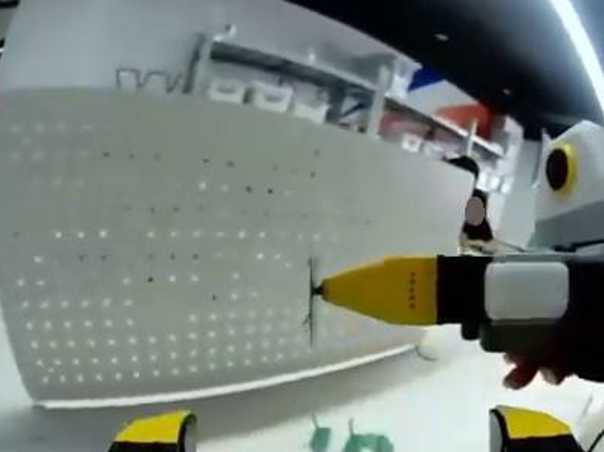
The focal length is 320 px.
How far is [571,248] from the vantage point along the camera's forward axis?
0.392 ft

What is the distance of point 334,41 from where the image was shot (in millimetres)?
2912

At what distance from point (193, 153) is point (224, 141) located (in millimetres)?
34

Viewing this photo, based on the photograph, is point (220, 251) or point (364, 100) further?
point (364, 100)

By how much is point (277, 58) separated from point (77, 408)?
2496 mm

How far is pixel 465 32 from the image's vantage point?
257.7 centimetres

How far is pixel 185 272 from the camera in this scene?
344mm

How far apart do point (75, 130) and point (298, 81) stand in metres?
2.898

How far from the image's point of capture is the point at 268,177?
1.182 feet

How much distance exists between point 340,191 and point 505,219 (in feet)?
16.517

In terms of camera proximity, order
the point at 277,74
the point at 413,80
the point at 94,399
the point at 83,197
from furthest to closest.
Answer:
the point at 413,80
the point at 277,74
the point at 94,399
the point at 83,197

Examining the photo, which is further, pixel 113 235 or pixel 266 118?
pixel 266 118

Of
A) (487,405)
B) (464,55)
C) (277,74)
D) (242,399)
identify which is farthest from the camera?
(464,55)

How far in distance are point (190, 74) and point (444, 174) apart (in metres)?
2.572

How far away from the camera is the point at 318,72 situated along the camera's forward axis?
2.505m

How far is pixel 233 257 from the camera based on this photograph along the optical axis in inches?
14.45

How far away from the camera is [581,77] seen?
93.36 inches

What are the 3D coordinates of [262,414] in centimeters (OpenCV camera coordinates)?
(-6.0, 25.0, 38.3)

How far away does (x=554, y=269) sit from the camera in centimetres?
8.7

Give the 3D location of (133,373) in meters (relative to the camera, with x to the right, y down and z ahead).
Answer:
(-0.216, 0.175, 0.337)

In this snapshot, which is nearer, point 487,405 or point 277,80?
point 487,405

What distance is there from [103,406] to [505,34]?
372.0cm

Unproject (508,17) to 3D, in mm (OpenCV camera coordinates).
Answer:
(1784, -2016, 2087)
